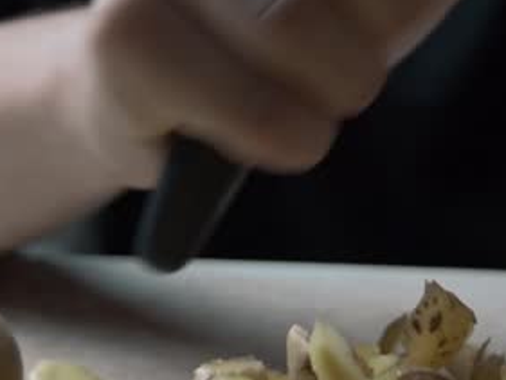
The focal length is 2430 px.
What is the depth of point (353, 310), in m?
0.71
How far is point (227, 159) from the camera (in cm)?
63.1
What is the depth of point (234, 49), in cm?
61.8
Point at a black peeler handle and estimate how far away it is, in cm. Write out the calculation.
Location: (186, 204)
Endpoints: (153, 267), (213, 150)
Span in the image = √((213 - 153)² + (267 - 150)²) = 131 px
Physical span ≈ 3.4 cm
Distance from the camera = focal length × physical span / span in the image = 2430 × 3.4 / 131 = 63.1 cm
